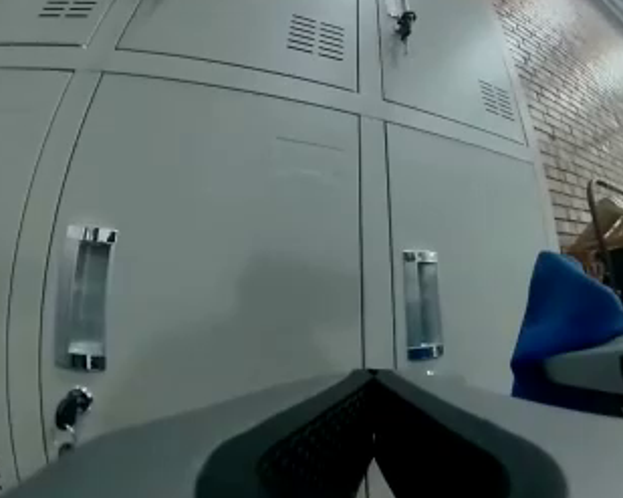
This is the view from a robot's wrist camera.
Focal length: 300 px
1. How far off is the point at (369, 343) from whoever took this picture?
265 mm.
2. How far off is the point at (214, 321) from whoever took this picture?
239 mm.
3. distance camera the cloth seen at (559, 327)
151 mm.
4. depth of the point at (430, 323)
282 mm.
5. Compared with the point at (170, 140), is the point at (388, 134) closer to the camera? Yes or no?
No.
6. From the camera, how far is the point at (119, 113)?
248 mm.
7. Range to the point at (291, 31)?
309 mm.
